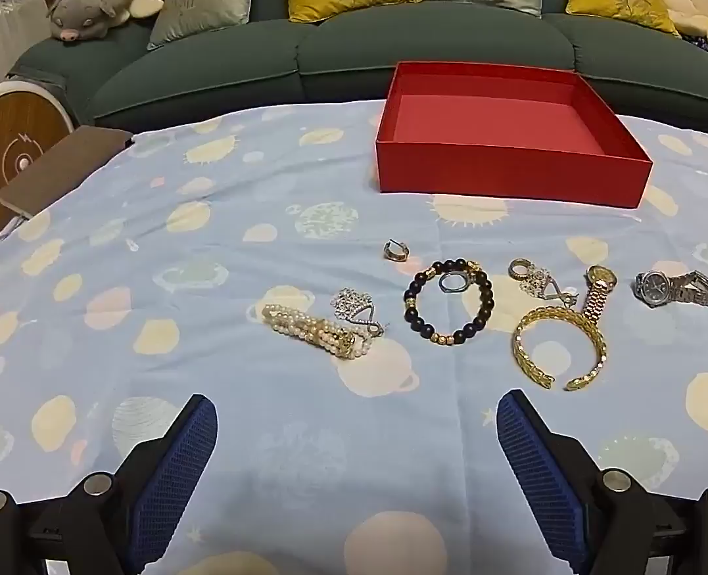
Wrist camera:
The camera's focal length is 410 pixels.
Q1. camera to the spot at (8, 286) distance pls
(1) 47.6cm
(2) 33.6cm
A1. 2

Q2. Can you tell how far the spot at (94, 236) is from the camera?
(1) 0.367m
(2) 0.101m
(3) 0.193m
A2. 1

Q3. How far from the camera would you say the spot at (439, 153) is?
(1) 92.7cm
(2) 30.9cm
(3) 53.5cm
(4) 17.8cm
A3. 2

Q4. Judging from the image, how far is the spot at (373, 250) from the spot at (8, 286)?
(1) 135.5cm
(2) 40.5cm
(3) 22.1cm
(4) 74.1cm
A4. 2

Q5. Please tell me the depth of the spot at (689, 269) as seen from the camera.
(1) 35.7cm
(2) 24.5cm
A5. 2

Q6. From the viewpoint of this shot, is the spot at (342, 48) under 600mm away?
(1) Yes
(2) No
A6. 2

